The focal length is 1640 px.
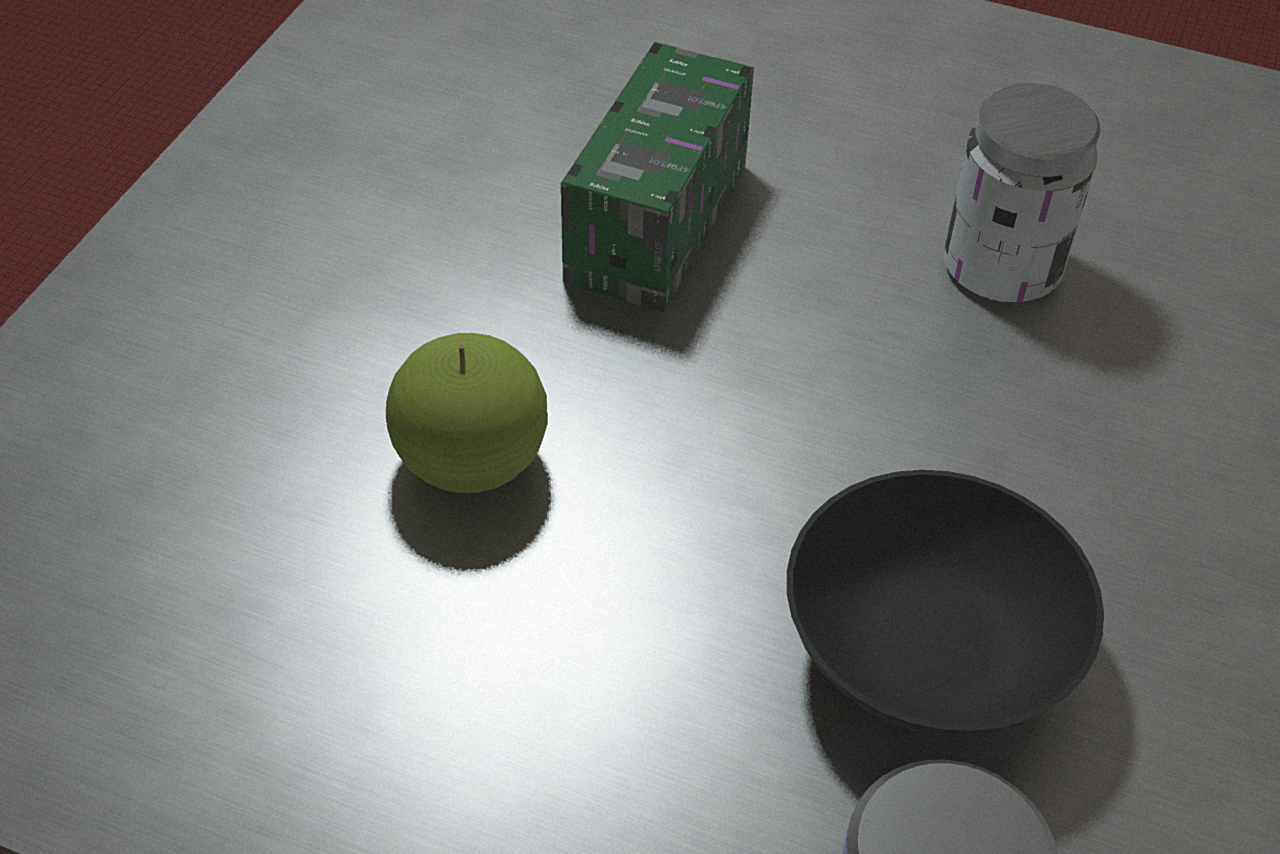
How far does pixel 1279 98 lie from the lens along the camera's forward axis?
1.03 m

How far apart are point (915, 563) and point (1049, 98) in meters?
0.26

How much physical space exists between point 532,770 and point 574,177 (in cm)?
31.5

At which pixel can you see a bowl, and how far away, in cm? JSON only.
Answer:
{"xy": [944, 602], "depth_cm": 77.0}

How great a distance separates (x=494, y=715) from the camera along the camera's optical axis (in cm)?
73.0

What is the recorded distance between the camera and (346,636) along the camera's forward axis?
75.6cm

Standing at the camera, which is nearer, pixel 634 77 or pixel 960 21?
pixel 634 77

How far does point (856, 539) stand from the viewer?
2.540ft

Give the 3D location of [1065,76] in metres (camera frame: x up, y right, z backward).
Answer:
(0.223, 0.271, -1.043)

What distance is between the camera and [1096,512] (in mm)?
812

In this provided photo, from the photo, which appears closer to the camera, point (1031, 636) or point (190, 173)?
point (1031, 636)

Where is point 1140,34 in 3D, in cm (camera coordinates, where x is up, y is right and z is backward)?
(51.5, 65.6, -215.1)

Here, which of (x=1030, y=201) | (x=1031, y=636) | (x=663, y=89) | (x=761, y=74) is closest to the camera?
(x=1031, y=636)

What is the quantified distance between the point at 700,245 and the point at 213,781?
1.323ft

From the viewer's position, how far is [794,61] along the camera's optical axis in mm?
1047

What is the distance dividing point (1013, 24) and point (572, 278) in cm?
37.9

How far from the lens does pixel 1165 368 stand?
877mm

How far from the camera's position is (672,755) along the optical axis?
0.72 meters
